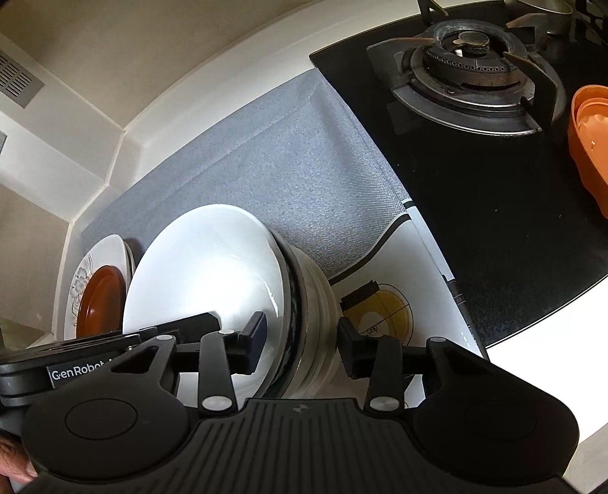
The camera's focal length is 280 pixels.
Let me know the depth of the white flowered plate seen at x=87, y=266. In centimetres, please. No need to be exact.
That's 34 cm.
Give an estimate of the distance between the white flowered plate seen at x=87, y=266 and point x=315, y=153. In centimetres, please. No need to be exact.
Just about 36 cm.
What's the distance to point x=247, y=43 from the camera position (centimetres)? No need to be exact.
Roughly 36 cm.
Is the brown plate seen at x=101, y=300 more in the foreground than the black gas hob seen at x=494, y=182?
no
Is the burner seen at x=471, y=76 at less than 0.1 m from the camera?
no
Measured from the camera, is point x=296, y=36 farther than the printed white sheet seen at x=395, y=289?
yes
